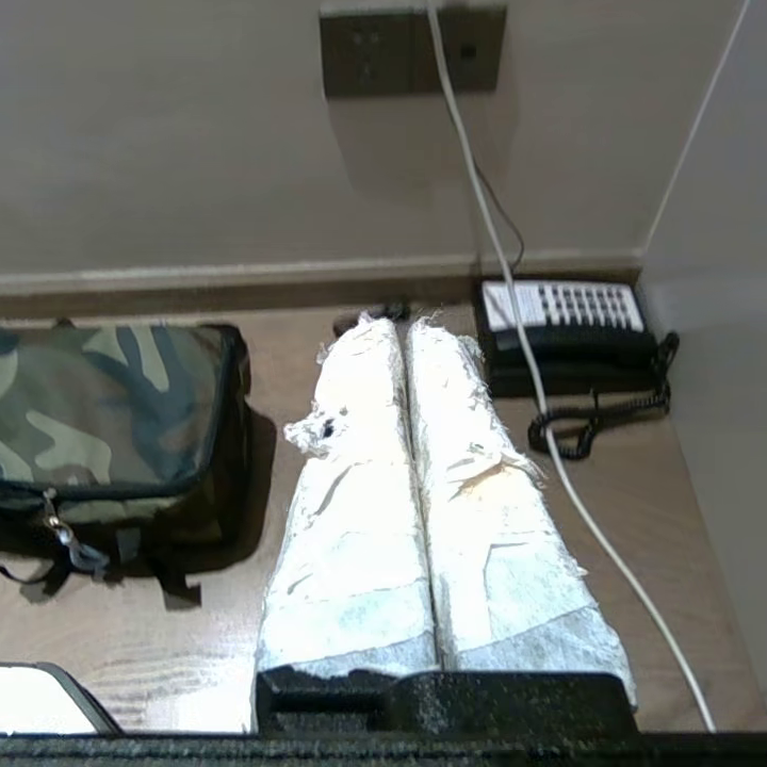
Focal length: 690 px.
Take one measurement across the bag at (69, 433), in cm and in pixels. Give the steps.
Physical size ~ 27.6 cm
Edges: (66, 576), (73, 326)
Size in the image = sqrt((73 - 66)**2 + (576 - 326)**2) = 250 px
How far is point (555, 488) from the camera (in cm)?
79.4
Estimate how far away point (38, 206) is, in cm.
83.1
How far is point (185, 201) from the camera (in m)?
0.83
